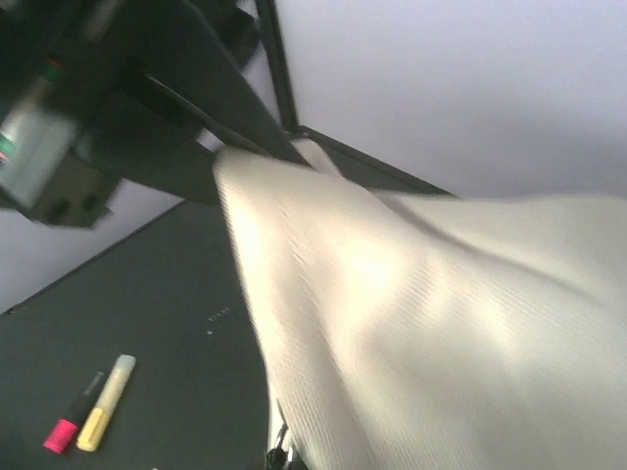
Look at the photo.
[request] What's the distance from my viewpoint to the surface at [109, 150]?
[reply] roughly 11.9 centimeters
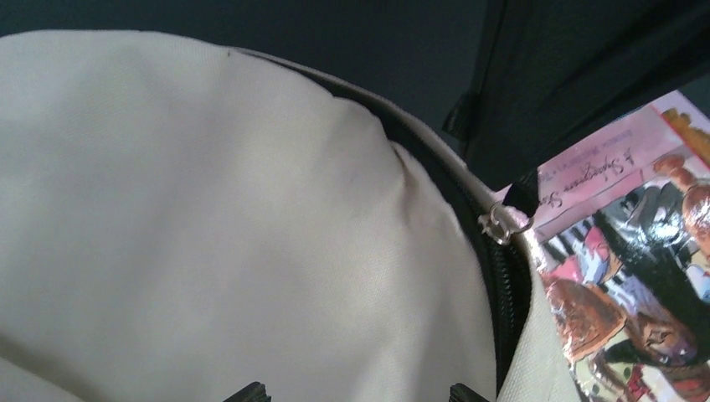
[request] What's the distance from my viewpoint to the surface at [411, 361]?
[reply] roughly 14.8 centimeters
